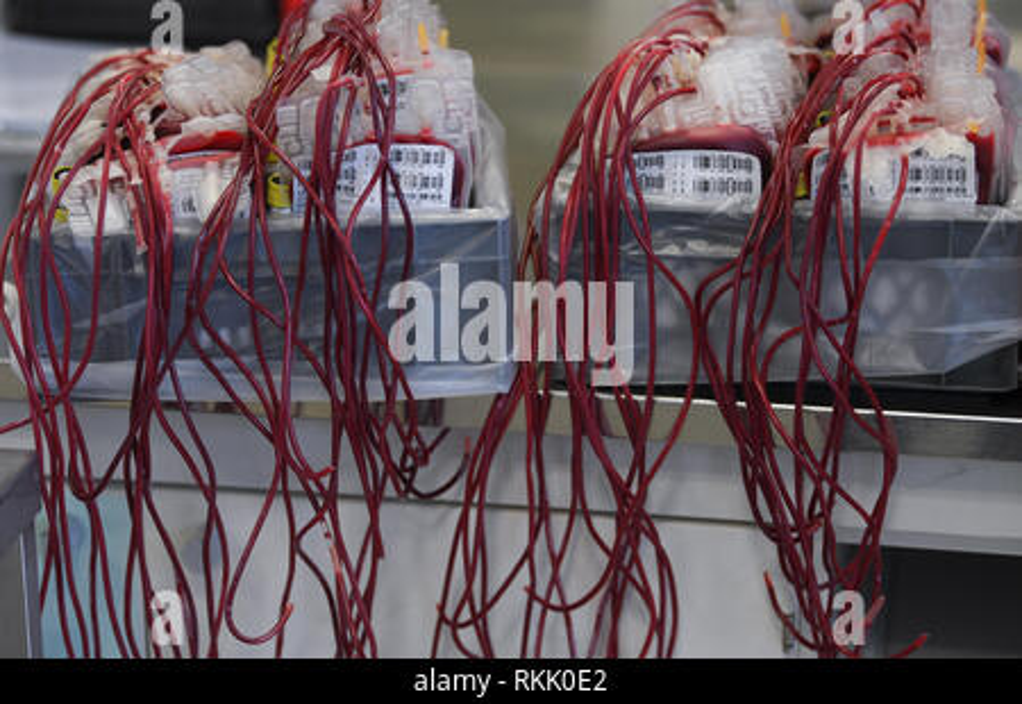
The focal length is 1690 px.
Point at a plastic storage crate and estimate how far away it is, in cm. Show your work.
Position in the image: (235, 321)
Edge pixels: (35, 325), (512, 266)
Apparent span = sqrt((512 - 35)**2 + (325 - 266)**2) = 481 px
Actual span ~ 37.1 cm
Depth = focal length * actual span / apparent span = 1690 * 37.1 / 481 = 130.4 cm
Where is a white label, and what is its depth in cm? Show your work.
Position in the image: (920, 176)
Edge pixels: (814, 173), (977, 178)
Apparent span = sqrt((977 - 814)**2 + (178 - 173)**2) = 163 px
Actual span ~ 12.1 cm
Depth = focal length * actual span / apparent span = 1690 * 12.1 / 163 = 125.5 cm
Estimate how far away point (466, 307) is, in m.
1.295
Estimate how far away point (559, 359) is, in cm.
134.8
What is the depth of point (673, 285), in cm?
130.1
